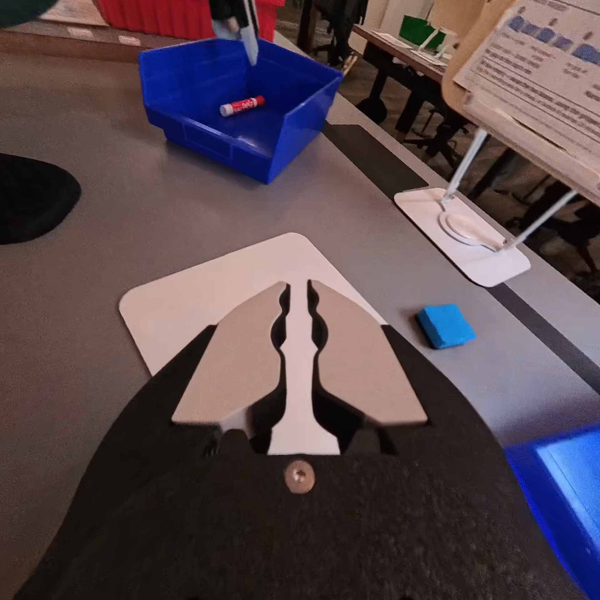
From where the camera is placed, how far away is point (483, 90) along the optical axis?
328 millimetres

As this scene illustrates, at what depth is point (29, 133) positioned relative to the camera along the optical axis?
1.135ft

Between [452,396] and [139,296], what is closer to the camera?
[452,396]

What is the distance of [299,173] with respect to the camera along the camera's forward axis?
1.439ft

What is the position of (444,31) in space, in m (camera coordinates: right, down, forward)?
(0.888, -1.653, 1.551)

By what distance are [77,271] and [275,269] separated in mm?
198

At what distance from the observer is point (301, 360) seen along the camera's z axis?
247mm

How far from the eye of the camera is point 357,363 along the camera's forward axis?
0.079 metres

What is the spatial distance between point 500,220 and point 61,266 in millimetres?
2673

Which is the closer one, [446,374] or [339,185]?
[446,374]

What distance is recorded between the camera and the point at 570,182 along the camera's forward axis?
0.286 m

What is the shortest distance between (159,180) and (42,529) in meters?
0.367

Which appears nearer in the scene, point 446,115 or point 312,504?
point 312,504

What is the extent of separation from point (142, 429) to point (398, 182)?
1.862 feet

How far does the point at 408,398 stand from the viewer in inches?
2.71

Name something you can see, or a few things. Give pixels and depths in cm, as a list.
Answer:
- tilted sign (535,74): 29.2 cm

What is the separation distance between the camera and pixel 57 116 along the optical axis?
14.99 inches

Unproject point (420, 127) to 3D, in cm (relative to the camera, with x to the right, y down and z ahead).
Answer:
(140.6, -201.3, 293.0)
